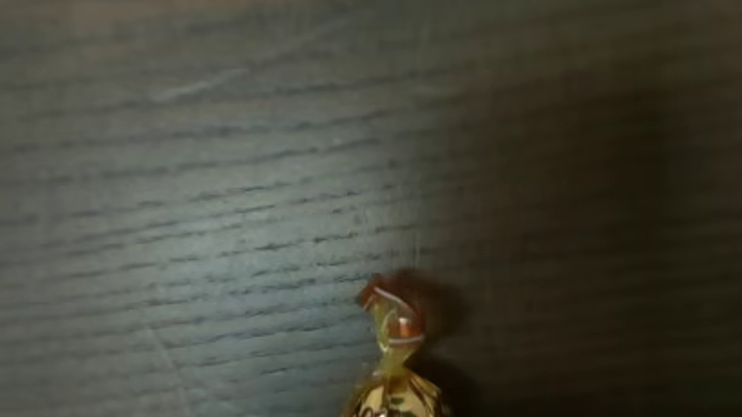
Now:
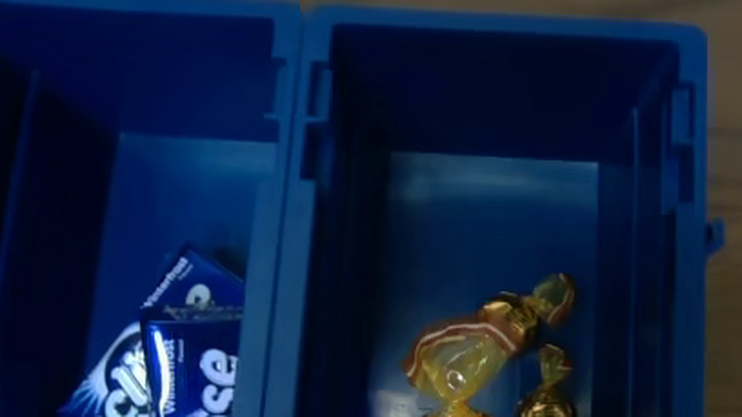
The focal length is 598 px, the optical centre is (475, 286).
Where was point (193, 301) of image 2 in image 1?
out of view
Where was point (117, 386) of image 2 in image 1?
out of view
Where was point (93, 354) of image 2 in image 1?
out of view
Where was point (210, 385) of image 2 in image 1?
out of view
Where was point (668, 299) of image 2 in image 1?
moved
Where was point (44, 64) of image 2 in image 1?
out of view
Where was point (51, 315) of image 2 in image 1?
out of view
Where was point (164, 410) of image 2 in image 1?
out of view
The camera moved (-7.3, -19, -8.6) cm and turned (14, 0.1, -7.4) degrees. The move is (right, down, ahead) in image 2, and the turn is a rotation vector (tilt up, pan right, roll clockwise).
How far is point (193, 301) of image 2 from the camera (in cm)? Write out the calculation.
Match in image 1: out of view, so can't triangulate
Estimated depth: about 18.9 cm
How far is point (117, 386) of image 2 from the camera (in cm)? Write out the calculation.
Match in image 1: out of view, so can't triangulate
Estimated depth: about 18.5 cm
